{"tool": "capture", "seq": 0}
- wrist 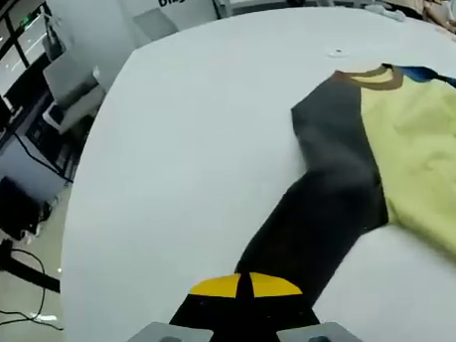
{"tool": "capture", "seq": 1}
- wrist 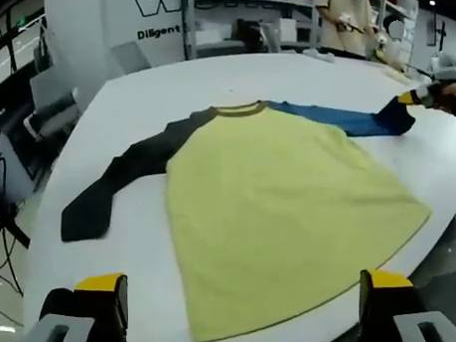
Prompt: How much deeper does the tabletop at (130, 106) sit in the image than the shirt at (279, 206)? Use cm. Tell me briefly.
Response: 30.4 centimeters.

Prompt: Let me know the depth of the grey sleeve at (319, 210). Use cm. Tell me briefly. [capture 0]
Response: Roughly 12.5 centimeters from the viewpoint.

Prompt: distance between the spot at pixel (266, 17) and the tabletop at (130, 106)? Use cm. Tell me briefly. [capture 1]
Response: Estimated: 277.5 centimeters.

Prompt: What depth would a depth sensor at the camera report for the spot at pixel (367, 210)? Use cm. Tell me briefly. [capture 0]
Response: 12.5 centimeters from the camera.

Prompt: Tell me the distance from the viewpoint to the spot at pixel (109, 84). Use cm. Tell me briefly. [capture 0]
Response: Depth: 181.2 centimeters.

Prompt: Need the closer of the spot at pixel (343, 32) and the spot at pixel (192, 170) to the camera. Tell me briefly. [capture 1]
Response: Looks like the spot at pixel (192, 170).

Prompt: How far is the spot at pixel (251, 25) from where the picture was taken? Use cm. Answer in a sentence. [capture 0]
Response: I'd say 53.6 centimeters.

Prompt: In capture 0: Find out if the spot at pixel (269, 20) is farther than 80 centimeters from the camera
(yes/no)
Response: No

